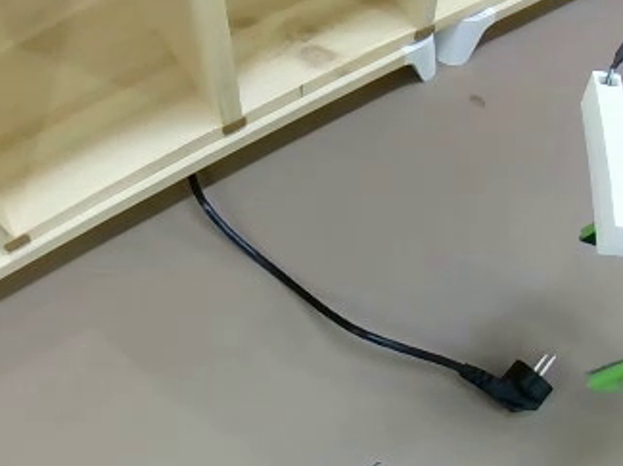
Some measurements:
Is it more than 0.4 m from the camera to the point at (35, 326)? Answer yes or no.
yes
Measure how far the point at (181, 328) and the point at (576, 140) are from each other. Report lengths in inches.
Around 15.2 in, point to point.
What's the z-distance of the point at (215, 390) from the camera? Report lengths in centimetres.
That's 50.8 cm.
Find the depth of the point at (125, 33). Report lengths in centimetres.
56.6 cm, roughly.
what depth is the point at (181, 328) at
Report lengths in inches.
That's 20.7 in.
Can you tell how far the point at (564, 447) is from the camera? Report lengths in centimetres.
Estimated at 49.5 cm.
